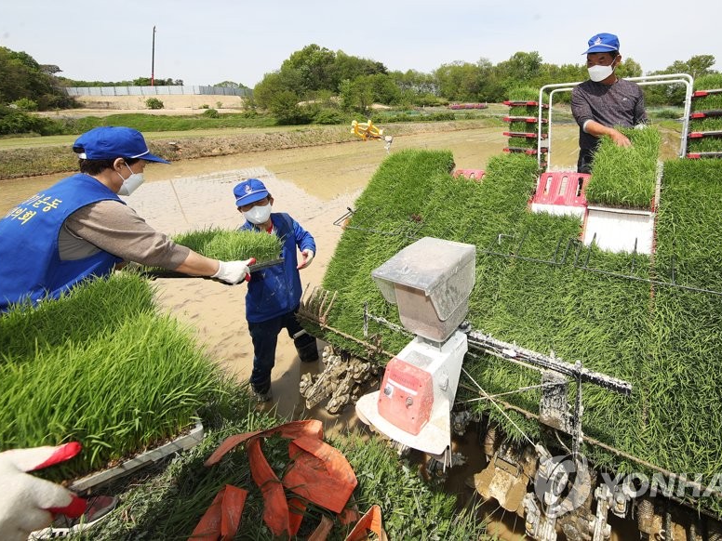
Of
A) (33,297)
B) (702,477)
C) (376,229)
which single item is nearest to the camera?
(702,477)

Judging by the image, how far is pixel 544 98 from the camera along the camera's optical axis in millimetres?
5295

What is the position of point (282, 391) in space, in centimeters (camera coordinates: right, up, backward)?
(-93, -149, -476)

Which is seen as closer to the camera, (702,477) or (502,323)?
(702,477)

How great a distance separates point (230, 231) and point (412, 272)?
2.16m

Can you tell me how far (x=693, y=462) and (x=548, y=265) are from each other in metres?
1.53

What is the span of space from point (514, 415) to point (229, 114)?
163ft

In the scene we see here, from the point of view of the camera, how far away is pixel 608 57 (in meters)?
3.39

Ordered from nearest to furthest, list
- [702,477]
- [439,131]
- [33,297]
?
[702,477] → [33,297] → [439,131]

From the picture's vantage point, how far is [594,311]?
96.9 inches

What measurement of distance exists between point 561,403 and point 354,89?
52703mm

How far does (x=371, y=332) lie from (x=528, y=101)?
14.1 feet

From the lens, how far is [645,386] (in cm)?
209

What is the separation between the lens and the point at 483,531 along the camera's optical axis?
2.72 m

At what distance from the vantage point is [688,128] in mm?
3451

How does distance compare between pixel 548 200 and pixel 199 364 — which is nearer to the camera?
pixel 199 364

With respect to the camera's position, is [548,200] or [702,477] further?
[548,200]

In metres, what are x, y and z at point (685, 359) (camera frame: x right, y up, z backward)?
(1.99, -0.54, -2.07)

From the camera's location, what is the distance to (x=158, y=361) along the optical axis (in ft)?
5.63

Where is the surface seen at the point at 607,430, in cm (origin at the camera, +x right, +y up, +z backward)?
(146, -95, -205)

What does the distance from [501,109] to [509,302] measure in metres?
69.4

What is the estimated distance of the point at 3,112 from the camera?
3045 centimetres

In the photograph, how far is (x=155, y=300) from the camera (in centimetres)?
239
